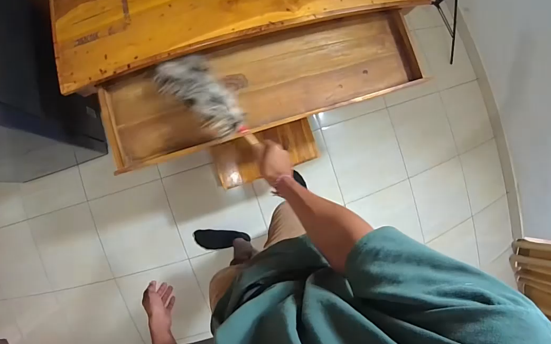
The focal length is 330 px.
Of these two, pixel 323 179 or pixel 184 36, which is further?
pixel 323 179

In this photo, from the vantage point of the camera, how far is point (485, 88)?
5.842ft

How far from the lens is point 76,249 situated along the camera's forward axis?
4.426 ft

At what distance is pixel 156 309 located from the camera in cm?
66.6

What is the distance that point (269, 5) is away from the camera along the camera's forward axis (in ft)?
2.640

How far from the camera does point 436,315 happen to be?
8.44 inches

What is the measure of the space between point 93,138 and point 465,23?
7.259 ft

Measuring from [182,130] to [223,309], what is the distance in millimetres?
488

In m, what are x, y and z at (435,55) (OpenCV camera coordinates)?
(1.028, -0.719, 1.788)

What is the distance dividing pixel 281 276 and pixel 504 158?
201.5 centimetres

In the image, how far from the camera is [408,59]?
986 millimetres

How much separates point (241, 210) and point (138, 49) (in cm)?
90.5

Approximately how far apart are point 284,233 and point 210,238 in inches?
33.23

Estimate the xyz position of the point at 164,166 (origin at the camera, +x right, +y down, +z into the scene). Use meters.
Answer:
(-0.521, -0.021, 1.471)

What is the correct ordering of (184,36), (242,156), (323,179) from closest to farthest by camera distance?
(184,36), (242,156), (323,179)

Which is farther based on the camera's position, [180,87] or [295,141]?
[295,141]

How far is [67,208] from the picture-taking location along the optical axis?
1.355 metres

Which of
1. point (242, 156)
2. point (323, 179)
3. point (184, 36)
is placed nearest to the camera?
point (184, 36)

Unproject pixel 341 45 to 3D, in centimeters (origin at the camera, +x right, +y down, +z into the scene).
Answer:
(21.3, -40.1, 96.7)

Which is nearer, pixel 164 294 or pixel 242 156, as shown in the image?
pixel 164 294

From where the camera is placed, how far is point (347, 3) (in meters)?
0.847

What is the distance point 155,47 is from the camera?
753 mm

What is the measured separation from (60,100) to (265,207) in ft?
3.324
